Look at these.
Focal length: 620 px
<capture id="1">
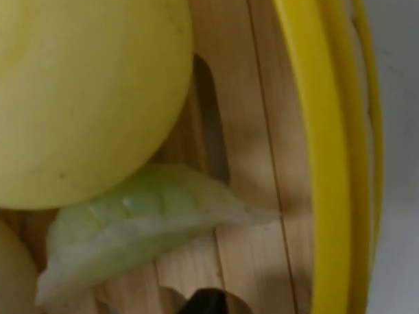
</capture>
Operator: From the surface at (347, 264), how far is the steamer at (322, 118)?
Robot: Around 19mm, point to point.
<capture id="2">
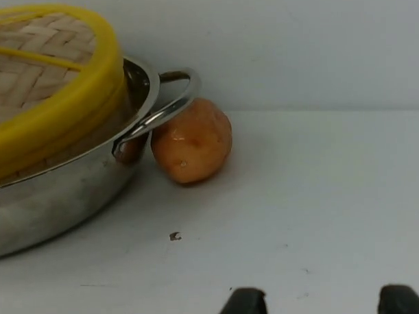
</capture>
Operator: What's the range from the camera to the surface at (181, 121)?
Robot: The surface at (181, 121) sits about 440mm away.
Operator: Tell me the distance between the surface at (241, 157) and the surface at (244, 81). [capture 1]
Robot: Somewhere around 14mm.
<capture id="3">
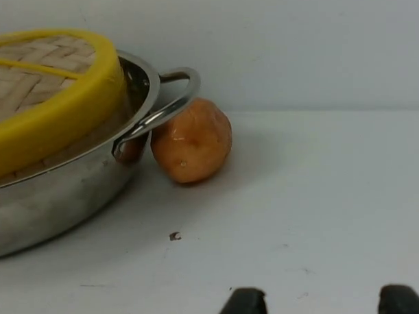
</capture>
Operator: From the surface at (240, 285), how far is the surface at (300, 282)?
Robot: Around 36mm.
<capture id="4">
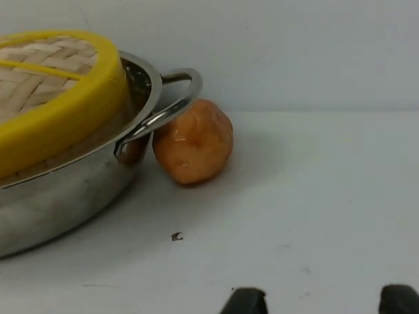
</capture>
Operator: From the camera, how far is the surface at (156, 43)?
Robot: Roughly 578mm.
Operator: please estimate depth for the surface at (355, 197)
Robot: Around 425mm.
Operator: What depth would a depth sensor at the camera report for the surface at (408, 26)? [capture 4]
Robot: Roughly 499mm from the viewpoint.
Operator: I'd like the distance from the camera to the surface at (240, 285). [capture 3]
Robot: 367mm.
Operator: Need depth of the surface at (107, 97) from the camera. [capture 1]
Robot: I'd say 90mm.
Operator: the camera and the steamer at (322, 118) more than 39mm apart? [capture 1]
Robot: Yes.
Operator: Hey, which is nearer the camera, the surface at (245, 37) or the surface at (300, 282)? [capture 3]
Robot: The nearer one is the surface at (300, 282).
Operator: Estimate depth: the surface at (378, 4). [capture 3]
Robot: Depth: 495mm.
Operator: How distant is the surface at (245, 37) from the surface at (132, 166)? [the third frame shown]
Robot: It comes to 168mm.
